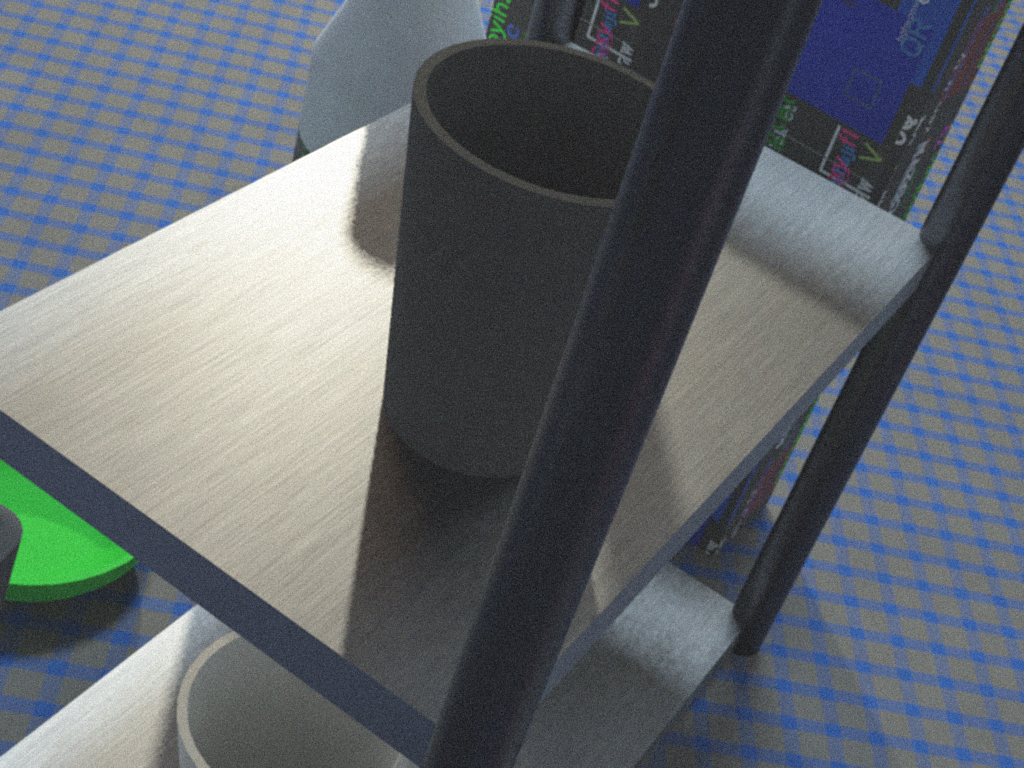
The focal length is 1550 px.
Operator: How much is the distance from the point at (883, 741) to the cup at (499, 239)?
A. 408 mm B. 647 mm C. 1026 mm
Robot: A
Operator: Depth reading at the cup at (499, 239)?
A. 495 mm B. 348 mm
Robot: B
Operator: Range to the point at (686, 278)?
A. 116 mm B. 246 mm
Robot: B
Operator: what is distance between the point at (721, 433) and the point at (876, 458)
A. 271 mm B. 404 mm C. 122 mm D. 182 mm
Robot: B
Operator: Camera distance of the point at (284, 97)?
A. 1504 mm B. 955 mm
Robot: B
